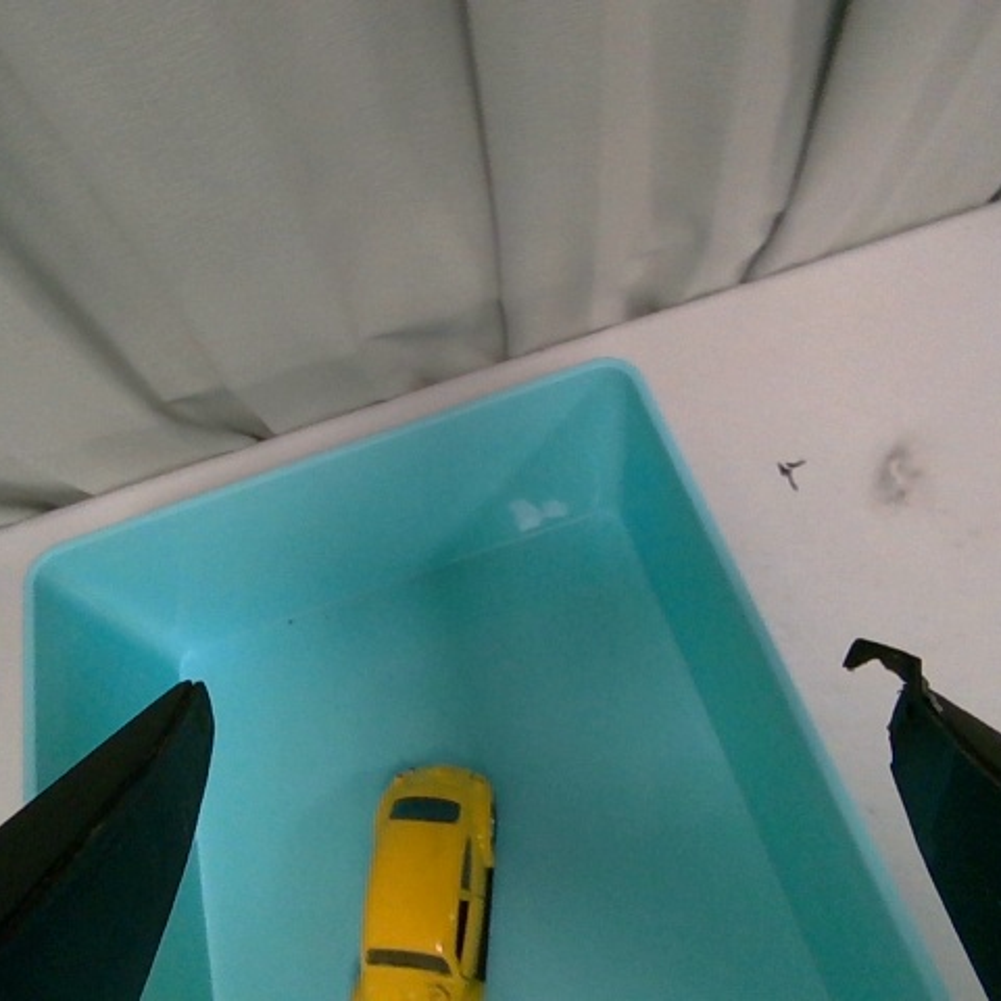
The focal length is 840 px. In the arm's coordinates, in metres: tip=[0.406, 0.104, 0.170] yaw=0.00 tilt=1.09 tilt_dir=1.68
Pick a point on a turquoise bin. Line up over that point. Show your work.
Turquoise bin: at (710, 566)
Spot straight below the gripper: (610, 916)
Offset right in the image: about 0.045 m
Offset up in the image: about 0.099 m
Image right, in the arm's axes = (cos(yaw), sin(yaw)) = (cos(0.00), sin(0.00)) = (1.000, 0.000)
Image up, in the arm's axes = (-sin(yaw), cos(yaw)) = (0.000, 1.000)
Move = offset right * image right + offset up * image up = 0.045 * (1.000, 0.000) + 0.099 * (0.000, 1.000) = (0.045, 0.099) m
Target = tip + move = (0.406, 0.104) + (0.045, 0.099) = (0.451, 0.203) m
Length of the move = sqrt(0.045^2 + 0.099^2) = 0.109 m
Lined up to begin with (within 0.02 m)? 0.109 >= 0.02, so no
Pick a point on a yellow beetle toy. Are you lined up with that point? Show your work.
Yellow beetle toy: at (426, 889)
Spot straight below the gripper: (610, 916)
Offset right in the image: about -0.062 m
Offset up in the image: about 0.005 m
Image right, in the arm's axes = (cos(yaw), sin(yaw)) = (cos(0.00), sin(0.00)) = (1.000, 0.000)
Image up, in the arm's axes = (-sin(yaw), cos(yaw)) = (0.000, 1.000)
Move = offset right * image right + offset up * image up = -0.062 * (1.000, 0.000) + 0.005 * (0.000, 1.000) = (-0.062, 0.005) m
Target = tip + move = (0.406, 0.104) + (-0.062, 0.005) = (0.344, 0.109) m
Length of the move = sqrt((-0.062)^2 + 0.005^2) = 0.062 m
Lined up (within 0.02 m)? 0.062 >= 0.02, so no
